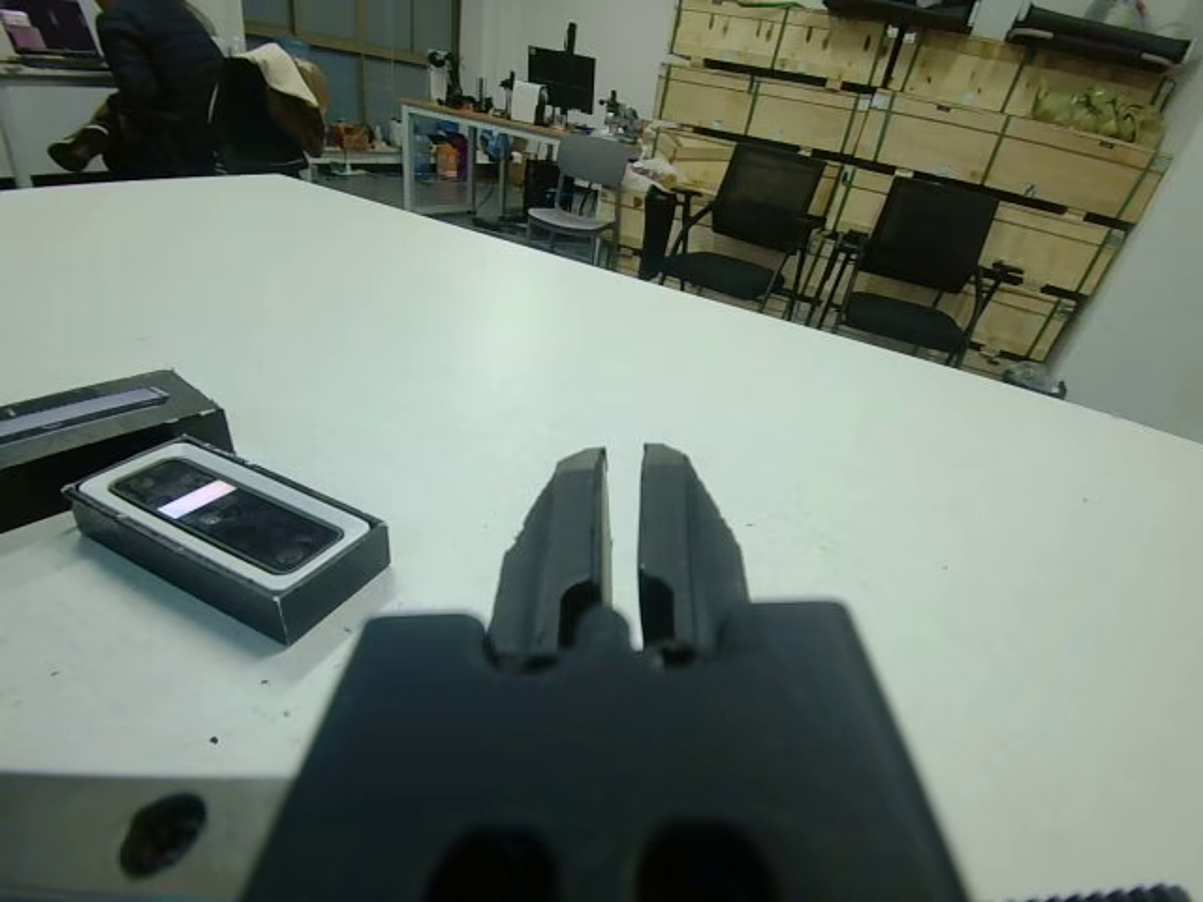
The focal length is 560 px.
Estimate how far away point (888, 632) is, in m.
0.237
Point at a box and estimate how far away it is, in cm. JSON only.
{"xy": [282, 611], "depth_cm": 17.4}
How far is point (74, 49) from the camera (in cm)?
207.9
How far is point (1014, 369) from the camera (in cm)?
238.4
